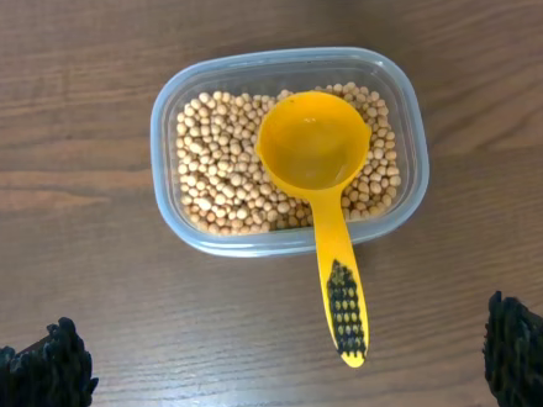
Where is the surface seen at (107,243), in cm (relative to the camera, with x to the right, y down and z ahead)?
(-12.1, 3.0, 29.6)

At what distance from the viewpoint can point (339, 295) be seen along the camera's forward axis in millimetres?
212

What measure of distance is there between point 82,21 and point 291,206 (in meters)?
0.24

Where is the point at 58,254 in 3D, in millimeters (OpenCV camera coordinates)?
(-157, 38, 294)

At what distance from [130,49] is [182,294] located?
7.79 inches

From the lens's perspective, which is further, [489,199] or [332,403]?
[489,199]

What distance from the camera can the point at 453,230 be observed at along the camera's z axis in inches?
11.89

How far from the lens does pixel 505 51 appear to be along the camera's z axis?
32.9 centimetres

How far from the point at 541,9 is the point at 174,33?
1.014ft

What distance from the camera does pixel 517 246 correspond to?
0.30 metres

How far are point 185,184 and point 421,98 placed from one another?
0.660 ft

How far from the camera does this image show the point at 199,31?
0.33m

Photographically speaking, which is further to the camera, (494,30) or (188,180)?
(494,30)

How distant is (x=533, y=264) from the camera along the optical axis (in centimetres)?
29.9

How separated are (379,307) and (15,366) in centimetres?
25.7

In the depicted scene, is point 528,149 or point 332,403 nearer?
point 332,403

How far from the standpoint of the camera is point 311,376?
28.2 cm

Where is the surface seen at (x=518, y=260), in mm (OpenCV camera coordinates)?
(187, 43, 299)

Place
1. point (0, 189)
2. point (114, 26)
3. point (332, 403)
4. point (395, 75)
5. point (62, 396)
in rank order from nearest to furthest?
1. point (62, 396)
2. point (395, 75)
3. point (332, 403)
4. point (0, 189)
5. point (114, 26)

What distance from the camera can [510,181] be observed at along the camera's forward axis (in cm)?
31.0

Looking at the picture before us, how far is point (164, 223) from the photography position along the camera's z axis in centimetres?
29.9

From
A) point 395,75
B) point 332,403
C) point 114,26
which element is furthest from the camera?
point 114,26

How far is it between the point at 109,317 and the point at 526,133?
1.148 ft
